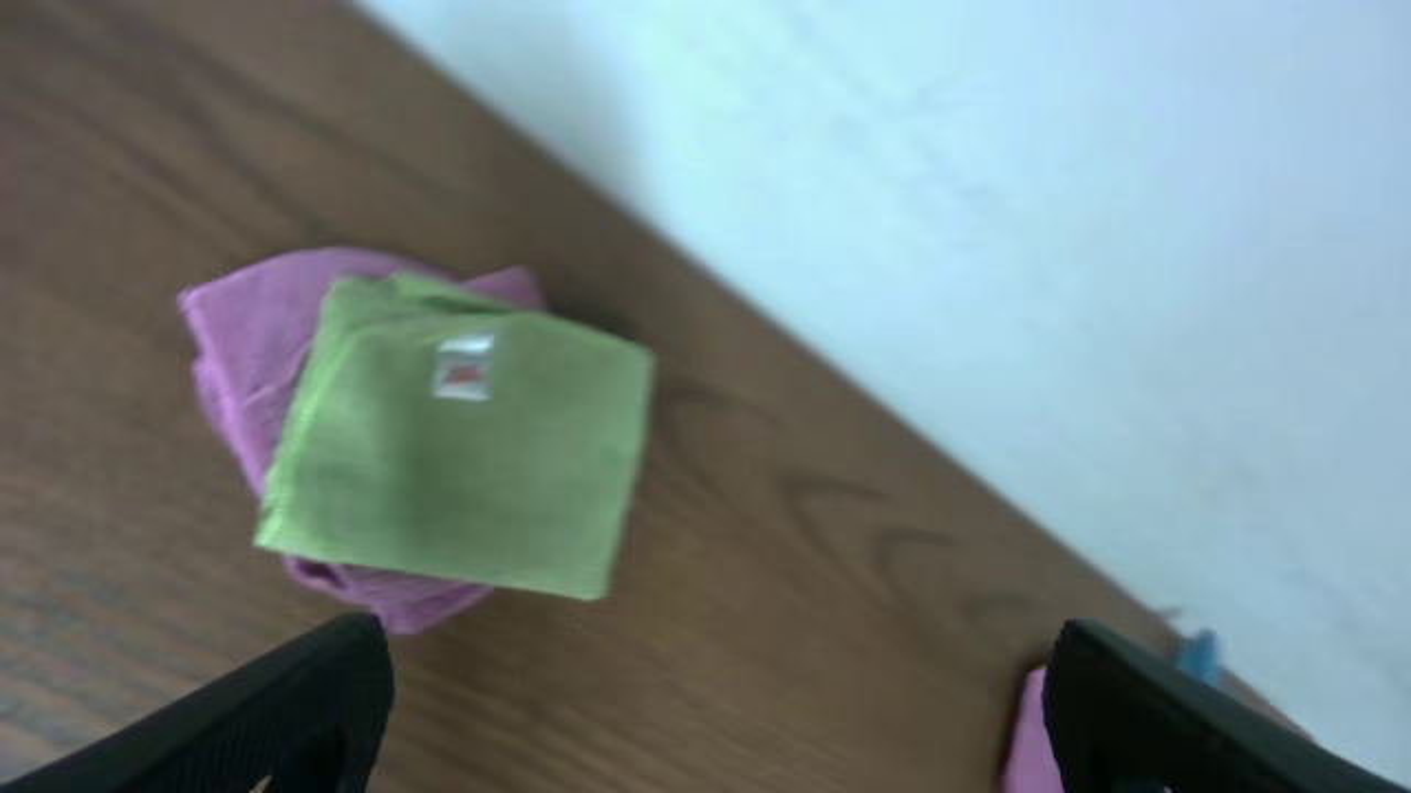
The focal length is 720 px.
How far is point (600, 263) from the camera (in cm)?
43.6
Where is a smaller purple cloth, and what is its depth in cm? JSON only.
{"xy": [252, 311], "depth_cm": 28.5}
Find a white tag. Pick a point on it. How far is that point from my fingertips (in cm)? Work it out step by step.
Where the fingertips would meet: pixel (703, 651), depth ≈ 9.5 cm
White tag: pixel (464, 353), depth ≈ 29.5 cm
Ahead = object depth − fingertip depth = 29.5 − 9.5 = 20.0 cm
Right of the fingertips ≈ -10.1 cm
Down from the fingertips ≈ -5.2 cm
Distance = √(ahead² + right² + down²) = √(20.0² + (-10.1)² + (-5.2)²) = 23.0 cm
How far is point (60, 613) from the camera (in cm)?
25.9
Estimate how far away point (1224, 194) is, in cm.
37.8
